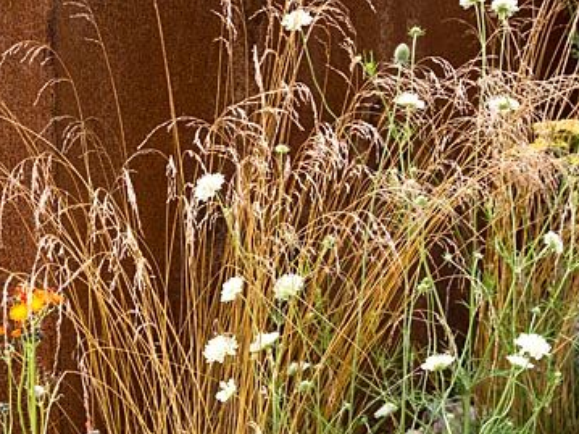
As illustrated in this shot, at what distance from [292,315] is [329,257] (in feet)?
1.67

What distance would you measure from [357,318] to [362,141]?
883mm

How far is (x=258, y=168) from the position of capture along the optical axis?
131 inches

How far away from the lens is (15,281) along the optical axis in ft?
11.3

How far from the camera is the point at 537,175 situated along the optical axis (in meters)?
3.56

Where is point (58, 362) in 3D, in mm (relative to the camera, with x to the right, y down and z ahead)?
(-478, 302, 3460)

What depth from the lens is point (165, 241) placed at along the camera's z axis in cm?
372

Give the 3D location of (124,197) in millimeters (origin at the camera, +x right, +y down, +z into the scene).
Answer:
(-353, -41, 3582)

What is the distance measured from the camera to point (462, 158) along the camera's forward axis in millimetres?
3949

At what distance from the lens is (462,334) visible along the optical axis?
4.87 m

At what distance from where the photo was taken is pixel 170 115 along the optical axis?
3664 mm

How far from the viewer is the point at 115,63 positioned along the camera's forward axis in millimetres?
3476

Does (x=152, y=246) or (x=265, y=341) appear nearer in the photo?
(x=265, y=341)

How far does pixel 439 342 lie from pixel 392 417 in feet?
1.55

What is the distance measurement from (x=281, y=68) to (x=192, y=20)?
1.04 feet

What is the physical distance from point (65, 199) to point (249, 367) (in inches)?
19.8

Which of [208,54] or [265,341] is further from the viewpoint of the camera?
[208,54]

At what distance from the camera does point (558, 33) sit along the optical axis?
518 cm

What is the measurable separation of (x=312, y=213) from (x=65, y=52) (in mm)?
590

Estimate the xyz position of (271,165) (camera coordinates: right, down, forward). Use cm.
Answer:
(-4, -12, 389)
